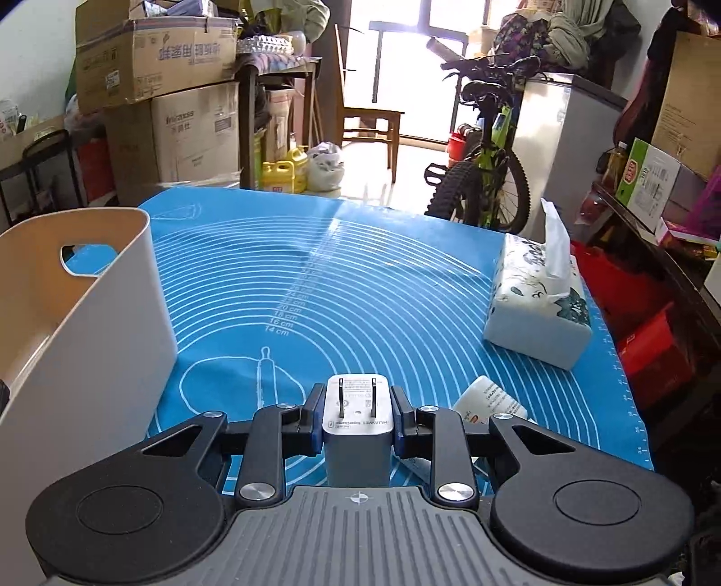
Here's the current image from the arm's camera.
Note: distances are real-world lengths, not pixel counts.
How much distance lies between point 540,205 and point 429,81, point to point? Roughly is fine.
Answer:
195 centimetres.
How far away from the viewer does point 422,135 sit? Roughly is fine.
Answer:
266 centimetres.
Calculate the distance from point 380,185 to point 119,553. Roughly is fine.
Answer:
192 centimetres.
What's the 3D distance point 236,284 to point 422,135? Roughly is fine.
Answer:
291 centimetres.
